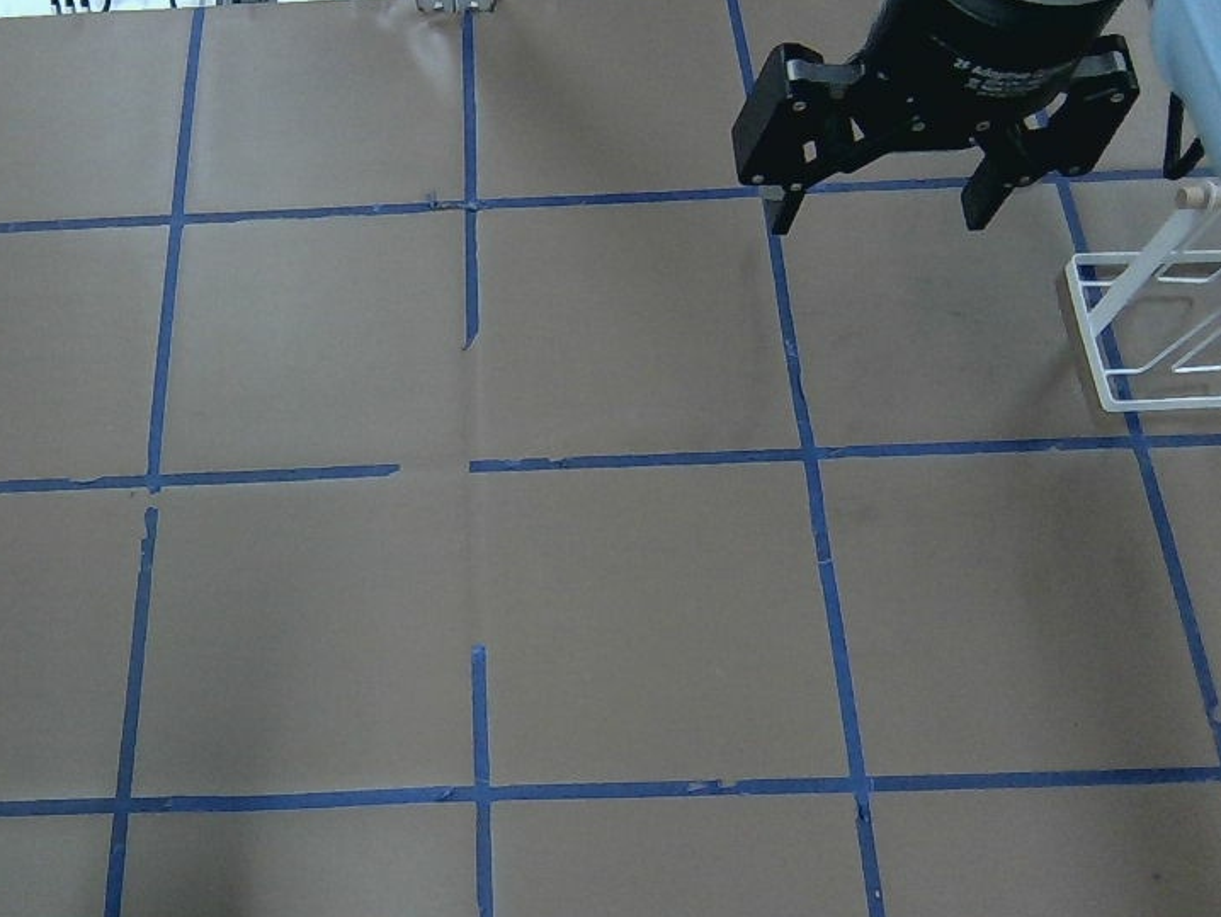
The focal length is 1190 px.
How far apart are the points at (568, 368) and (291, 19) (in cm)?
44.5
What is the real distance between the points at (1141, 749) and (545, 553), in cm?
40.9
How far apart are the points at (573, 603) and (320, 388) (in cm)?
25.7
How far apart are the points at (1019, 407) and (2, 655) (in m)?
0.761
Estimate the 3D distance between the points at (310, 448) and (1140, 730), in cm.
60.1
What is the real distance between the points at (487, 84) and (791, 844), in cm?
66.8
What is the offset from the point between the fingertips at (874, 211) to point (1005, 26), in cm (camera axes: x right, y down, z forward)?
-1.3, -2.6, -16.0
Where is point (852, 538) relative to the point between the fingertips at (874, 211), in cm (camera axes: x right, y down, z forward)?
8.5, 16.7, 28.1
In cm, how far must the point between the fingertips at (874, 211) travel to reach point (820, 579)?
33.9
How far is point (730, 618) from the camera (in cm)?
82.8
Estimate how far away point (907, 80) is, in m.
0.440
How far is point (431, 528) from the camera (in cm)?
86.4
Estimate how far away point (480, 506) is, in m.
0.869
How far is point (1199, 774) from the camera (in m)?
0.769
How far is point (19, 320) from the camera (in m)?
0.959
